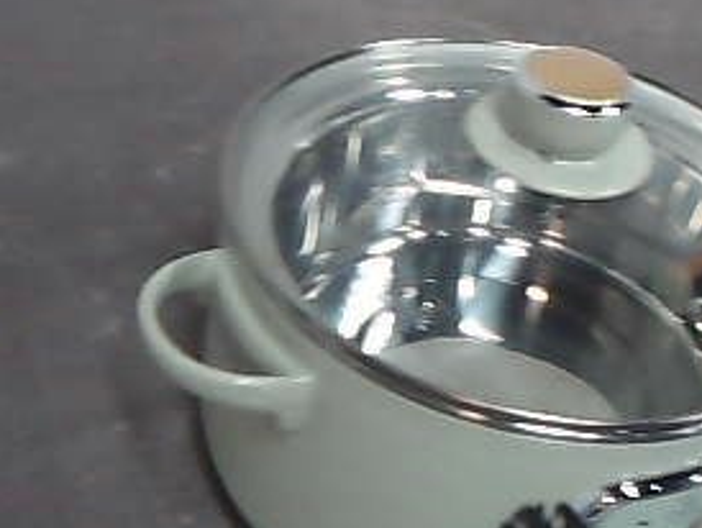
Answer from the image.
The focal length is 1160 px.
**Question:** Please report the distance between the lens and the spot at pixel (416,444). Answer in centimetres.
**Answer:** 36.3

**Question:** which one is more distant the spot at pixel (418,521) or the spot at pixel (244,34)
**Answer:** spot at pixel (244,34)

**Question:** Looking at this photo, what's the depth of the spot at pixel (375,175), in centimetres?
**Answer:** 50.7

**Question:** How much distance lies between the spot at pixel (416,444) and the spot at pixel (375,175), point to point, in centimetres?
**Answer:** 17.2

